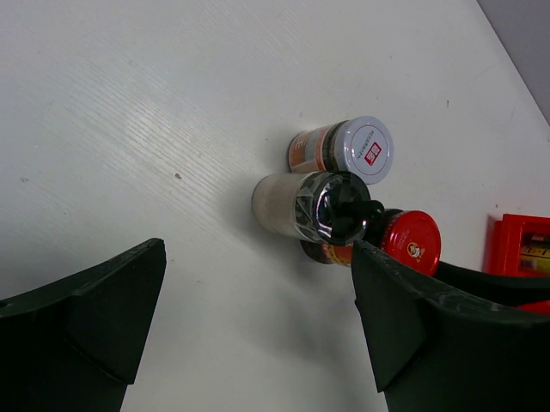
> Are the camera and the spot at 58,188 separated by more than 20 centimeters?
Yes
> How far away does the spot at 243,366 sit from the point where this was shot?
35.4 centimeters.
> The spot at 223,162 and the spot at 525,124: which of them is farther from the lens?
That's the spot at 525,124.
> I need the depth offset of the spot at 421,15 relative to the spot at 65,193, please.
18.4 centimeters more distance.
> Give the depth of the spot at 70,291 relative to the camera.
About 8.5 centimeters.
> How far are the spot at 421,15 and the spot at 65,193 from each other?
The distance is about 48.7 centimeters.
